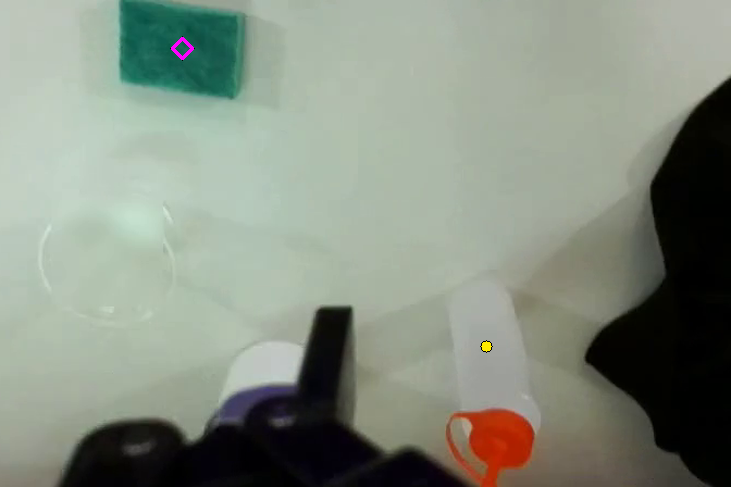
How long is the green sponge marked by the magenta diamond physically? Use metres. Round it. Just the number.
0.09
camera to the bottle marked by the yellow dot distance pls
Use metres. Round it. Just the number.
0.57
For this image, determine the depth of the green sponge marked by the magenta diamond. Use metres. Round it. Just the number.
0.56
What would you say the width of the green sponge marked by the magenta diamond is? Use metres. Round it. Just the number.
0.06
